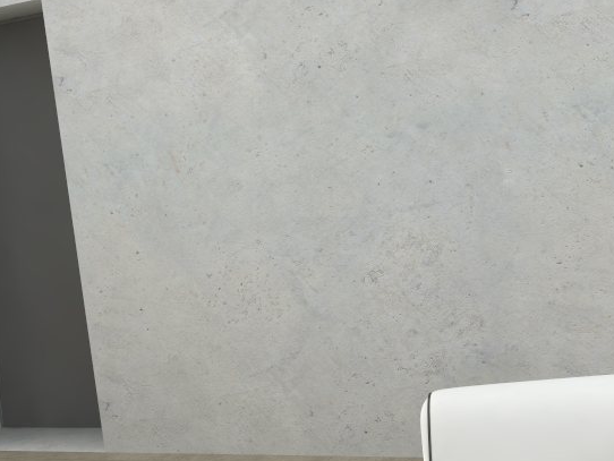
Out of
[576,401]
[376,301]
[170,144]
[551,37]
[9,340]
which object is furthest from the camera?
[9,340]

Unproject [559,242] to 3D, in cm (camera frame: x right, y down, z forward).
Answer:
(93, 4, 374)

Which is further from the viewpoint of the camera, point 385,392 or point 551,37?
point 385,392

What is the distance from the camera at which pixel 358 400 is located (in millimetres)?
4148

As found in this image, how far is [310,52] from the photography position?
4.01 m

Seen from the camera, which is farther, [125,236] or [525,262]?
[125,236]

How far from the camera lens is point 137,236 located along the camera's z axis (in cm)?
444

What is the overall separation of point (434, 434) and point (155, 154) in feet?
7.75

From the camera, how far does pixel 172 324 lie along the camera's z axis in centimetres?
444

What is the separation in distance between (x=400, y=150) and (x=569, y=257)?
0.75m

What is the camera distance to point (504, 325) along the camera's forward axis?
12.7 ft

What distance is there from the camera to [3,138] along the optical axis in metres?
5.08

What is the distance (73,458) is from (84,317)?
2.39 feet

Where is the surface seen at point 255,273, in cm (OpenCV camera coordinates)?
(-22, 18, 425)

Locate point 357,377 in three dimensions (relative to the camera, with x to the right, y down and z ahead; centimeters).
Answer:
(20, 60, 414)

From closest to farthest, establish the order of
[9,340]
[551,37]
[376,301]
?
[551,37], [376,301], [9,340]

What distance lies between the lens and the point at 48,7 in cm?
446

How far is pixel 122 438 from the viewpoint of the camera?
4629 millimetres

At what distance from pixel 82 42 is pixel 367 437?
2110 millimetres

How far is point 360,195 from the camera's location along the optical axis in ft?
13.2

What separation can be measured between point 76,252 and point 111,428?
3.01ft

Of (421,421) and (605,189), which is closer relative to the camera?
(421,421)

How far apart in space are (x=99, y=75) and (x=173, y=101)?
395 millimetres
